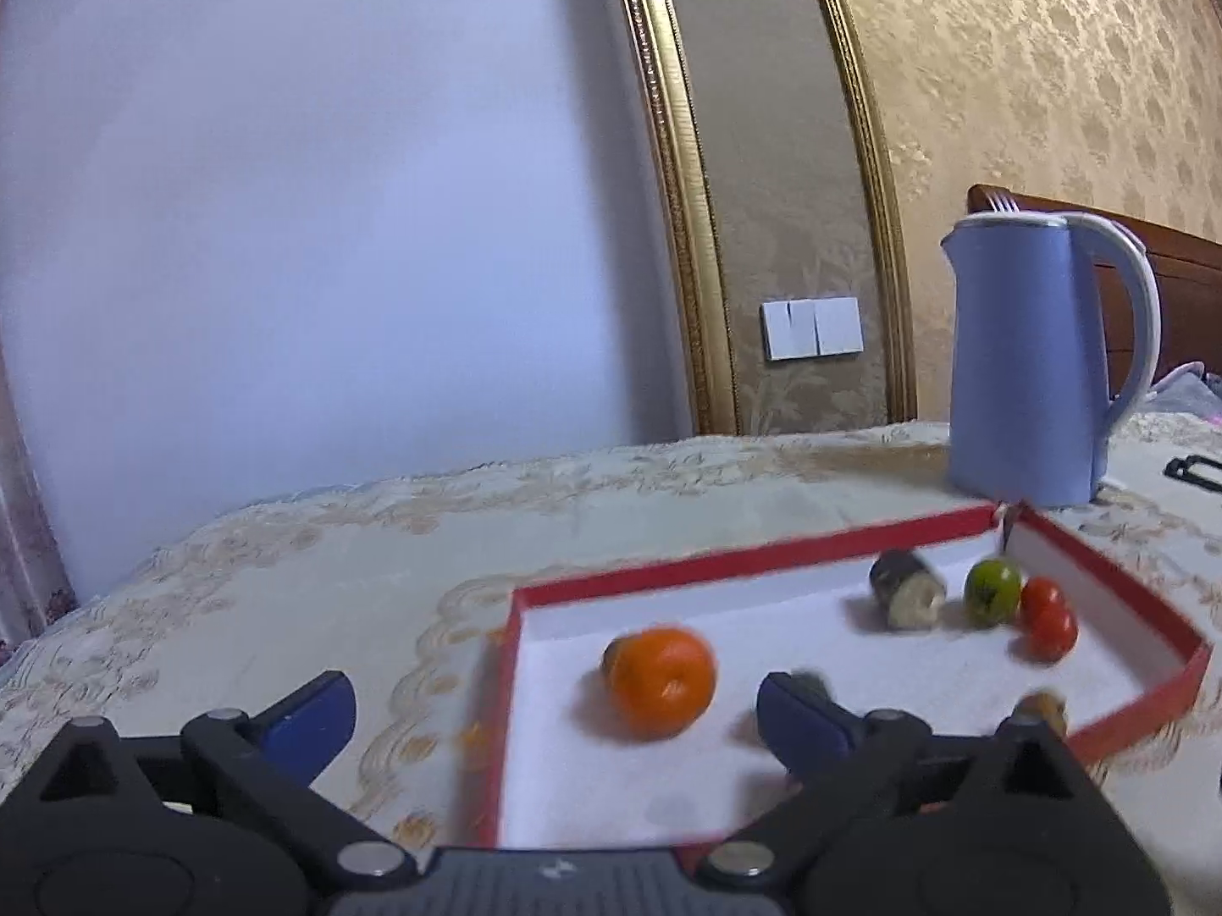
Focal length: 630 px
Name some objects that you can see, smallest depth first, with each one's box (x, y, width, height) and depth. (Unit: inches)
1. red cherry tomato: [1028, 602, 51, 62]; 9.2 in
2. orange tangerine: [602, 626, 114, 114]; 9.8 in
3. white red shallow box: [476, 505, 734, 343]; 9.9 in
4. red cherry tomato: [1020, 577, 46, 51]; 10.0 in
5. green round fruit: [964, 557, 59, 69]; 10.5 in
6. blue electric kettle: [942, 212, 218, 296]; 15.0 in
7. white wall switch: [761, 301, 33, 60]; 35.5 in
8. white wall switch: [787, 300, 33, 58]; 35.6 in
9. white wall switch: [812, 297, 52, 59]; 35.9 in

